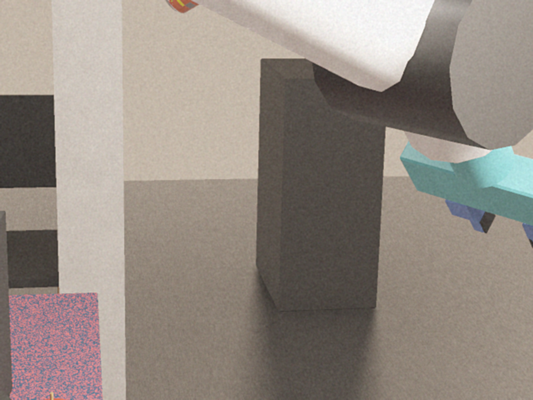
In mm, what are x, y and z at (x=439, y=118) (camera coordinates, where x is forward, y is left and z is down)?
(645, -103, -49)

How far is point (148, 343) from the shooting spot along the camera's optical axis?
11.408ft

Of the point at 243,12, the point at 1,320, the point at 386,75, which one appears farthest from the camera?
the point at 1,320

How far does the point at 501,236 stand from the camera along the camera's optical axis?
4.747 metres

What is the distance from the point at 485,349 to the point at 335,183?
74.4 centimetres

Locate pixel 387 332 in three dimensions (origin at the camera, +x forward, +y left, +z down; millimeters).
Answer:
(3617, -406, 446)

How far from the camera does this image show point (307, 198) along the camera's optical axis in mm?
3689

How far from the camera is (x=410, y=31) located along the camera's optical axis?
2.064 ft

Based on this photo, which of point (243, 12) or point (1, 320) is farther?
point (1, 320)

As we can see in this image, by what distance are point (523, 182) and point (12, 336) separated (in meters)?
0.580

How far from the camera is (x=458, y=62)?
62.0 cm

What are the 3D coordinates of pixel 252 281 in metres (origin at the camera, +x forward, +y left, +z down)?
(4.089, 0.052, 0.308)

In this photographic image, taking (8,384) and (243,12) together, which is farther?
(8,384)

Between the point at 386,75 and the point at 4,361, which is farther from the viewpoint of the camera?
the point at 4,361

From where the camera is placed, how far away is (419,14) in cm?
62.9

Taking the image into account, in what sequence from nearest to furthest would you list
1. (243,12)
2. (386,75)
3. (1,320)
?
(243,12) → (386,75) → (1,320)

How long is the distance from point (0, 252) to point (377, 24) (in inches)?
17.71

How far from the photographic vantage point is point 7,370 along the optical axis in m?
0.968

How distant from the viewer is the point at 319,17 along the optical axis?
0.603 metres

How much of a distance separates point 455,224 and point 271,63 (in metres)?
1.438

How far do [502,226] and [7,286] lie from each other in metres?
4.151

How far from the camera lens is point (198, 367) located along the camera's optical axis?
3.309 meters

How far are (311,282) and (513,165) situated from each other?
299.7 cm
